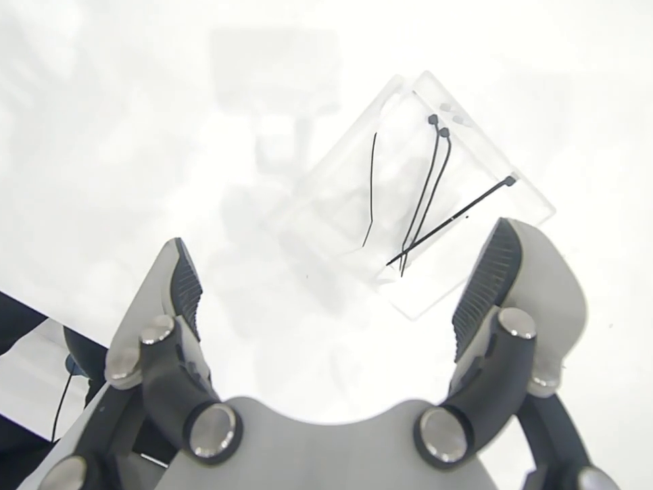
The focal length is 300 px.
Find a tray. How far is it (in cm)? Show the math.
Location: (325, 202)
Edges: (343, 265), (486, 134)
Size in pixels = √((486 - 343)² + (265 - 134)²) = 194 px
Real size ≈ 11.8 cm
Distance = focal length × real size / size in pixels = 300 × 11.8 / 194 = 18.2 cm
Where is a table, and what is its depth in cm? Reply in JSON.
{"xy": [548, 20], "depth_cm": 14.8}
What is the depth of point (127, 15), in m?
0.15
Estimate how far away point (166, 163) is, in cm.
18.2
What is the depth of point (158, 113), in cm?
17.0
